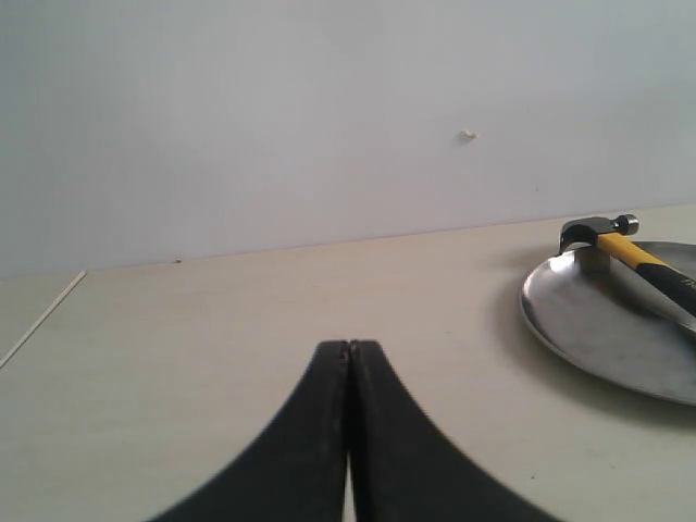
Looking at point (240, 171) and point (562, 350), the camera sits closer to point (562, 350).
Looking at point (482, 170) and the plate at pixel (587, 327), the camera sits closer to the plate at pixel (587, 327).
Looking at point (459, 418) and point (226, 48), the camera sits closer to point (459, 418).
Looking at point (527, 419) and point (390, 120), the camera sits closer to point (527, 419).
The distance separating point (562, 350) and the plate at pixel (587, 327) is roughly 0.046 m.
